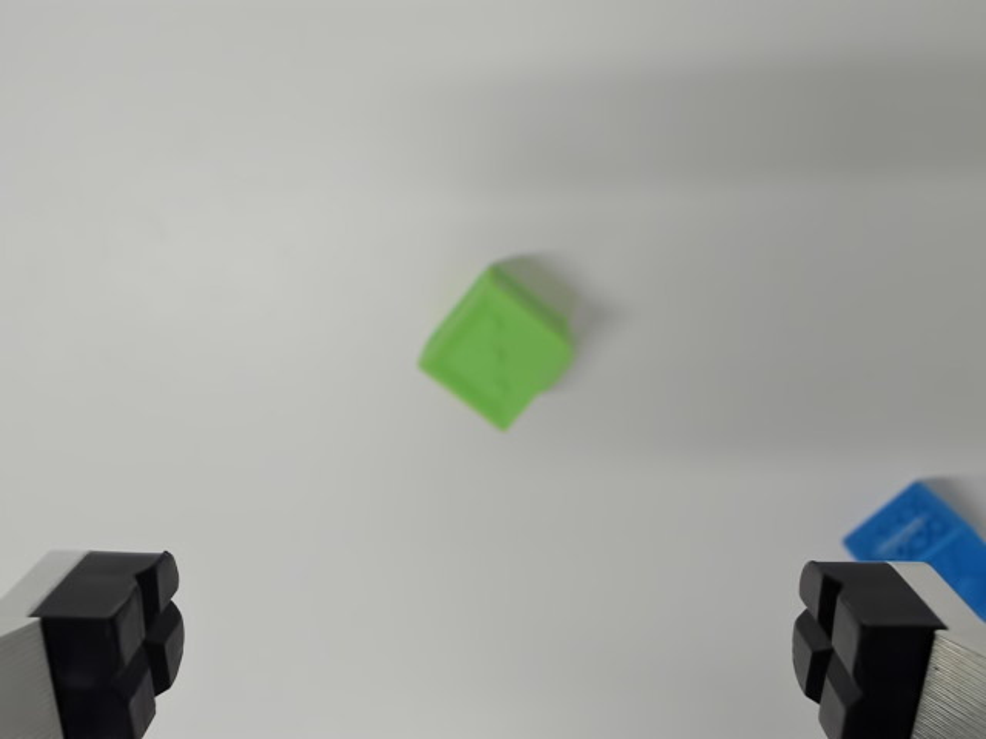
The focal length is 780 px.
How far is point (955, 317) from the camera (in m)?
0.41
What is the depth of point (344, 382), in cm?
42.6
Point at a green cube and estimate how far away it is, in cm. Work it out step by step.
Pixel: (501, 347)
Edges: (451, 310), (548, 388)
Size in the image = sqrt((548 - 451)^2 + (388 - 310)^2) = 124 px
Real size: about 6.0 cm
Depth = focal length * real size / size in the image = 780 * 6.0 / 124 = 37.7 cm
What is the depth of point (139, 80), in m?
0.39
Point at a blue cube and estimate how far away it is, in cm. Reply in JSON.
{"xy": [925, 531], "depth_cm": 40.0}
